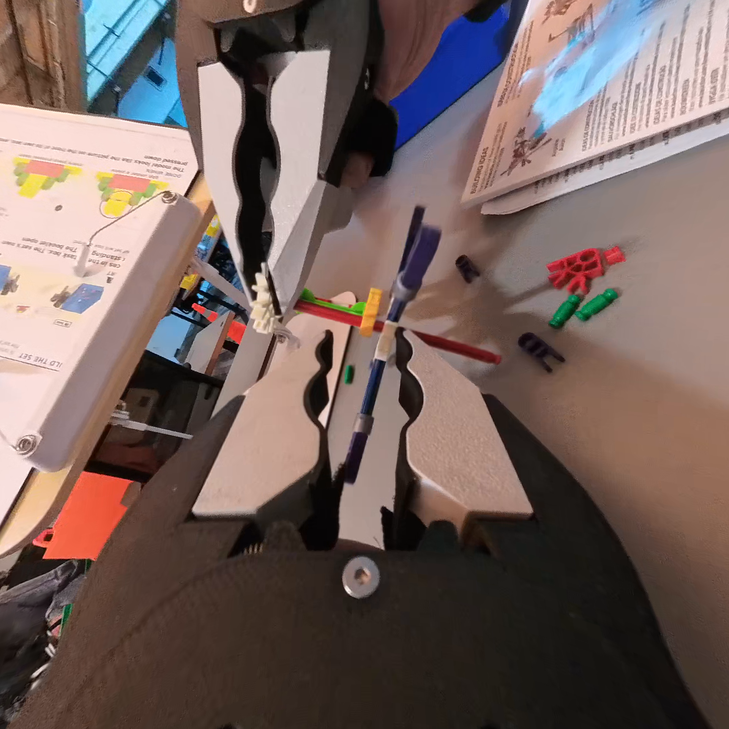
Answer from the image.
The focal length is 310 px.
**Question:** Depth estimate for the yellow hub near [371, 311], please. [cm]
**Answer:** I'd say 14.4 cm.

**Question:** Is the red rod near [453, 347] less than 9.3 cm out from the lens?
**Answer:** no

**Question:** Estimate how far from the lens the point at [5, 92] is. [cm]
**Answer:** I'd say 361.6 cm.

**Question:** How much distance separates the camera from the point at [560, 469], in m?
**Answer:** Looks like 0.071 m.

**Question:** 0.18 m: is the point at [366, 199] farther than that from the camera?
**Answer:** yes

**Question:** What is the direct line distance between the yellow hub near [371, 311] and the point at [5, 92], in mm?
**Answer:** Best guess: 6344 mm.

